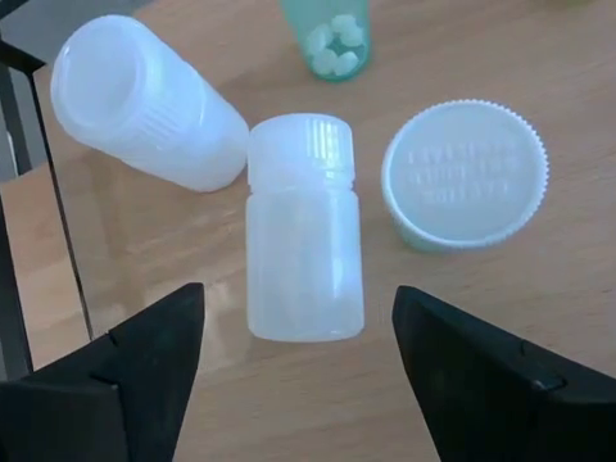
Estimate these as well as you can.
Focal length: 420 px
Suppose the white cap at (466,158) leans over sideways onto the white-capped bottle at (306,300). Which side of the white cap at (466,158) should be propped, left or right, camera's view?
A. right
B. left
B
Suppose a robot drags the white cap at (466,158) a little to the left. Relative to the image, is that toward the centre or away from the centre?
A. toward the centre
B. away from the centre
A
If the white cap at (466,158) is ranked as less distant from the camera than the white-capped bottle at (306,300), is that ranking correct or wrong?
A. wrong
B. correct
B
